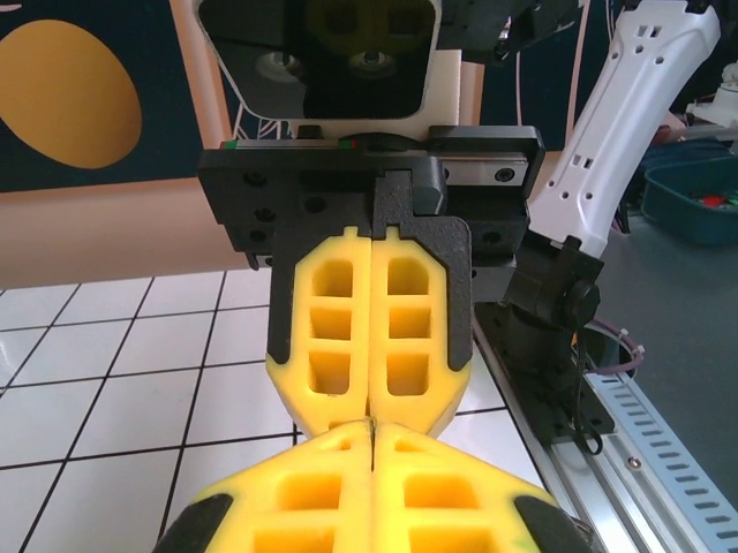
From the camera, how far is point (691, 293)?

57 cm.

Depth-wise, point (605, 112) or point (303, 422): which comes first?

Point (303, 422).

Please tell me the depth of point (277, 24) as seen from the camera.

9 cm.

